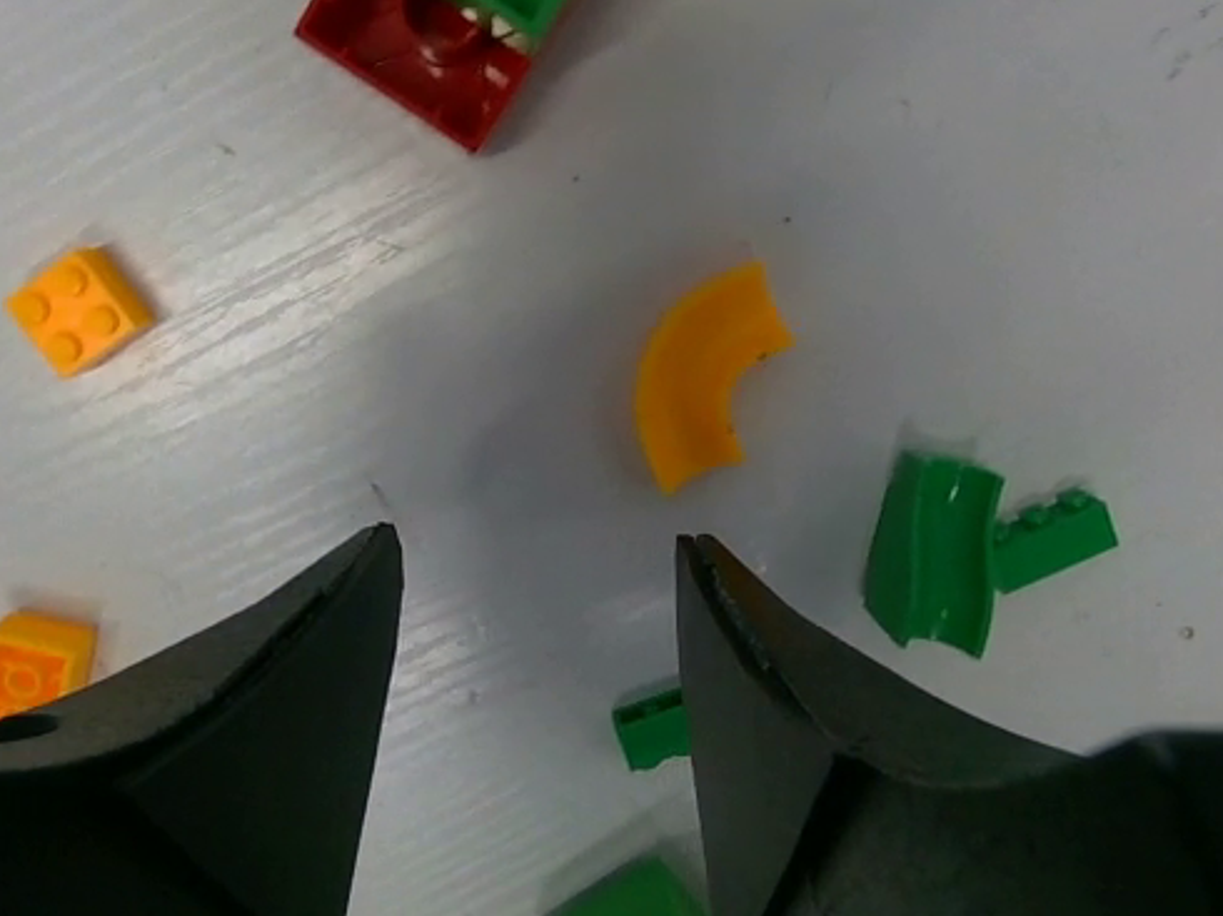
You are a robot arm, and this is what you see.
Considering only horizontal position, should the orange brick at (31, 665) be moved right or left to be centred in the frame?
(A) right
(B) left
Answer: (A)
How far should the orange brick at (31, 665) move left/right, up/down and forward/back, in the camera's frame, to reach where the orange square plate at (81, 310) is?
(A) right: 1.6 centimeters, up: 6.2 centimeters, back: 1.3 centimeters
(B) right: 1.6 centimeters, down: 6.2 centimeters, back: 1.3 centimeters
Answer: (A)
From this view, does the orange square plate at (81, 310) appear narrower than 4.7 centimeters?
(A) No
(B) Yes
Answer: (B)
